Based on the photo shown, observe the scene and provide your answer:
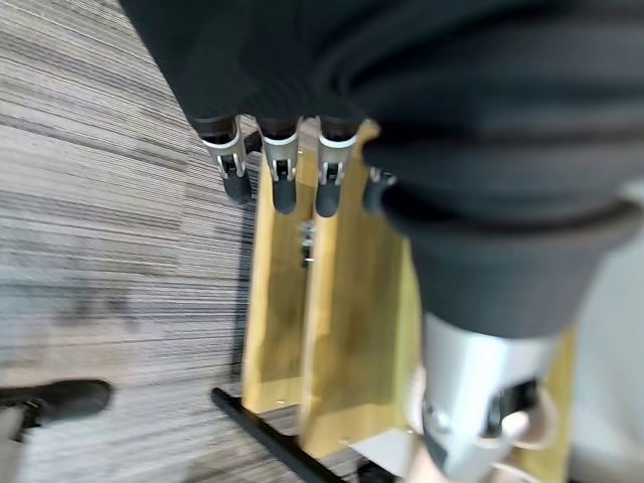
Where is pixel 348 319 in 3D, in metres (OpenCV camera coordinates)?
(0.033, 0.094, 0.500)

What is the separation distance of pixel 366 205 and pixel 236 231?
0.567m

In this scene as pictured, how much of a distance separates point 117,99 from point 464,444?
2.181ft

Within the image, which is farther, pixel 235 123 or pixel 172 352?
pixel 172 352

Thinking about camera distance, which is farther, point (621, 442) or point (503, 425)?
point (621, 442)

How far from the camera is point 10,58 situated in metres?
0.439

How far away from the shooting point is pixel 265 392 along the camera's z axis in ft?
1.961

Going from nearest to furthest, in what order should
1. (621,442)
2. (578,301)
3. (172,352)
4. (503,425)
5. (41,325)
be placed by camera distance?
(578,301) → (503,425) → (621,442) → (41,325) → (172,352)

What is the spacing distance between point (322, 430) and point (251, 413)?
154 mm

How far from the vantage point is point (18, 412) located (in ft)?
1.393

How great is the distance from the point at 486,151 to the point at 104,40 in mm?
694

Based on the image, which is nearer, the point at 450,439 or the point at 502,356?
the point at 502,356

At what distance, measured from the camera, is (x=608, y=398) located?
0.369 m

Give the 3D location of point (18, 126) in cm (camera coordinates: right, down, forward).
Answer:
(-44.9, -19.6, 44.7)

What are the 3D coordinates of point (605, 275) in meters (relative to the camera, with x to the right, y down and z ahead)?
(0.336, 0.017, 0.378)

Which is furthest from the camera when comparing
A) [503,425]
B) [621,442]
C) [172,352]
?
[172,352]

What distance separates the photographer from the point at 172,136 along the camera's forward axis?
1.898ft

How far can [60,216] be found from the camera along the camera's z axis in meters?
0.481

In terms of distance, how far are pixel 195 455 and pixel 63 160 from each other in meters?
0.576

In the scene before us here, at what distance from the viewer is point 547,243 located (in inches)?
2.39

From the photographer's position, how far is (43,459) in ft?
1.530

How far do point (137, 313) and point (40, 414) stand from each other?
0.611 ft

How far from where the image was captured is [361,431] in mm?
520
